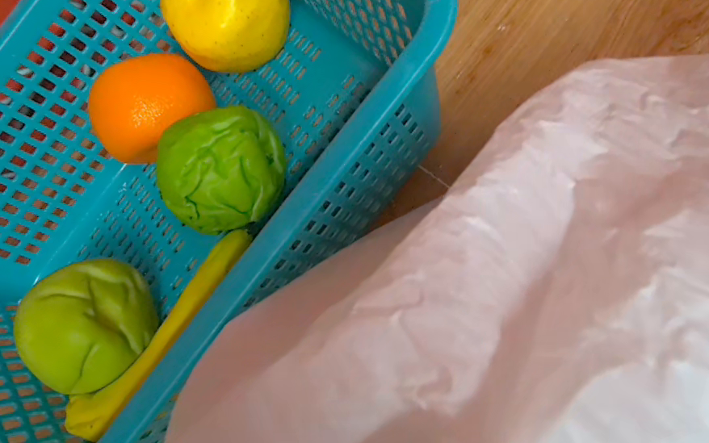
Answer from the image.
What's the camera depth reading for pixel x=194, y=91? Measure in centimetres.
35.5 centimeters or so.

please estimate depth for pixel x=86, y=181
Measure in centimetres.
42.3 centimeters or so.

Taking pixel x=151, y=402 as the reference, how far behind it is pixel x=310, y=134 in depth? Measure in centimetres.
Pixel x=310, y=134 is farther by 13.0 centimeters.

